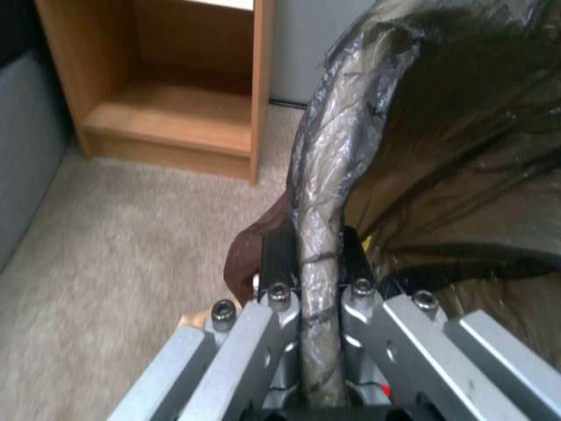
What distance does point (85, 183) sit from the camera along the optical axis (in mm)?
581

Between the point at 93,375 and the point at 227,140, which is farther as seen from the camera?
the point at 227,140

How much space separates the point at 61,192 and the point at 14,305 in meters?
0.20

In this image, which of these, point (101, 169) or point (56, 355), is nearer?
point (56, 355)

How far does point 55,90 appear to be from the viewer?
0.57 meters

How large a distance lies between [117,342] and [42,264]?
18.1cm

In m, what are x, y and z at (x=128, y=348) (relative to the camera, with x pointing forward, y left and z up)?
(0.407, 0.216, -0.143)

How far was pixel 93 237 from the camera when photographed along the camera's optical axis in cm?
50.8

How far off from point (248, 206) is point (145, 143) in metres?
0.25

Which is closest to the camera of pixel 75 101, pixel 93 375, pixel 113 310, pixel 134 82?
pixel 93 375

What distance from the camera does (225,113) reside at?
0.69 metres

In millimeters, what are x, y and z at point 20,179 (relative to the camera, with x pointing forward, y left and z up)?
(476, 435, 44)

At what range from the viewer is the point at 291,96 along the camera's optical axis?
88.6 cm

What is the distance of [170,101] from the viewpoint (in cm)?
69.3

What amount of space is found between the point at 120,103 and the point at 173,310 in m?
0.42

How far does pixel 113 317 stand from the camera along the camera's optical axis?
1.409 ft

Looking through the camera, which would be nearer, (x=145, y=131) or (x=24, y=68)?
(x=24, y=68)

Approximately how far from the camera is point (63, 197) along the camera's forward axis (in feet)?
1.81

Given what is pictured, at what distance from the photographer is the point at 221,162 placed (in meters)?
0.64

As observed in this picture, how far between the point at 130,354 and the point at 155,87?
51.7 centimetres

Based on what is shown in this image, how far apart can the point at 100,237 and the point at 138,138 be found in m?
0.18

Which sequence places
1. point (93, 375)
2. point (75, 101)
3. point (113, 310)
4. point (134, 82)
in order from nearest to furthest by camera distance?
point (93, 375)
point (113, 310)
point (75, 101)
point (134, 82)

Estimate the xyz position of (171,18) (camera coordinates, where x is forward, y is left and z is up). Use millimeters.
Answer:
(745, 284, 384)
